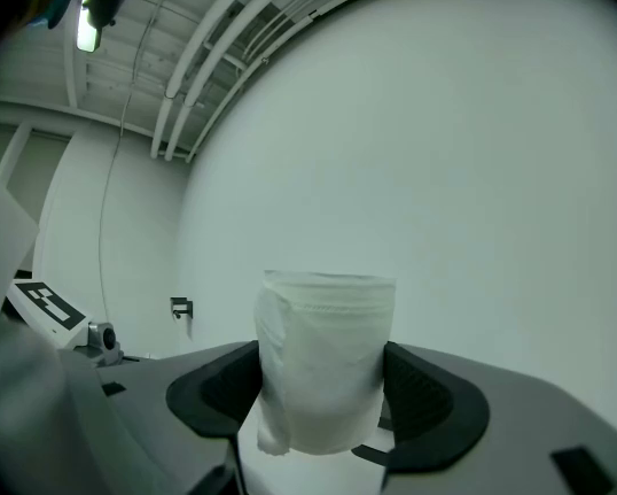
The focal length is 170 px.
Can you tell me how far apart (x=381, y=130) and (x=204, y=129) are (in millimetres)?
1845

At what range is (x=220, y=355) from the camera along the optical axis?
0.061 metres

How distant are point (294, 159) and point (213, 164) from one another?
2.877 ft

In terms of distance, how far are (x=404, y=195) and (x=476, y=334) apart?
7.59 inches

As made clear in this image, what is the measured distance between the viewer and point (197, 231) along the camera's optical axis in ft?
3.062

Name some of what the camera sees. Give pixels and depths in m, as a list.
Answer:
- toilet paper roll [325, 357]: 0.060 m

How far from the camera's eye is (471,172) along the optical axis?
152 millimetres

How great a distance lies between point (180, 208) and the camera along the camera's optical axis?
70.78 inches

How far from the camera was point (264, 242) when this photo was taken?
417 millimetres

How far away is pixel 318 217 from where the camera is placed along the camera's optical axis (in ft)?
1.018

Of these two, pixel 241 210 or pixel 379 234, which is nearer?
pixel 379 234

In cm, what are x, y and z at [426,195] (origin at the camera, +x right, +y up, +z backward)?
(14.9, 6.8, -19.0)

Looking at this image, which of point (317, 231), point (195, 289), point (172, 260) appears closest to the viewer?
point (317, 231)

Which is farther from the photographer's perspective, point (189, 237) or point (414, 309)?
point (189, 237)

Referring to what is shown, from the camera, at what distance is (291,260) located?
0.341 m

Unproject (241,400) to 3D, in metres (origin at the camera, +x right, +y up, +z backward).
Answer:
(-0.031, -0.067, -0.059)

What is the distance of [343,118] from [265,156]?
0.912 feet

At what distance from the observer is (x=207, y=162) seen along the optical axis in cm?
118.9
